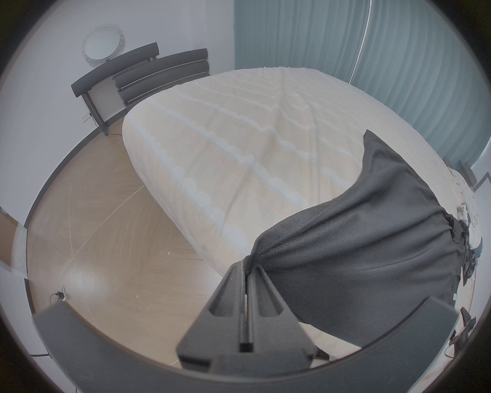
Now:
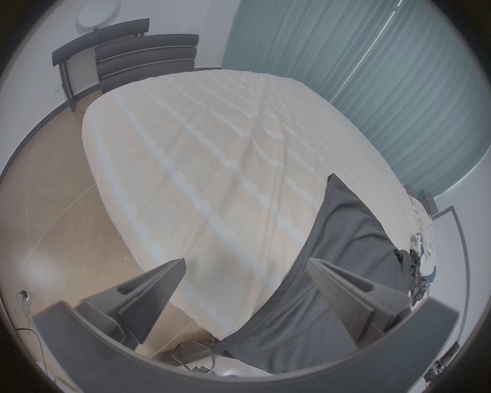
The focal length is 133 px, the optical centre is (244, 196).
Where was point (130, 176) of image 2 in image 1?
[176, 147]
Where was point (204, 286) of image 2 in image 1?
[253, 231]
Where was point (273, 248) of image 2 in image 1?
[322, 193]
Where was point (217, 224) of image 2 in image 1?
[262, 172]
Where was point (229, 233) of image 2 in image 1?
[275, 179]
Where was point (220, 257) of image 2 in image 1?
[268, 200]
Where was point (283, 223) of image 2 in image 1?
[327, 172]
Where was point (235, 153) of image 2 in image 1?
[267, 121]
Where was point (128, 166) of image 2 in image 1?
[173, 141]
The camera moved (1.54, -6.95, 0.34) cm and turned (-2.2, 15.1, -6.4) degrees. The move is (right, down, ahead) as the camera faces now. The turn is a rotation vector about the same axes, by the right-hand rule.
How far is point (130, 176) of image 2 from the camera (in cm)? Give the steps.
Same point in image 1: (176, 147)
Lens distortion: too large to triangulate
Depth ≈ 14.6 cm
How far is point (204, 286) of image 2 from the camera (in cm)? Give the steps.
Same point in image 1: (253, 231)
Lens distortion: too large to triangulate
Depth ≈ 12.4 cm
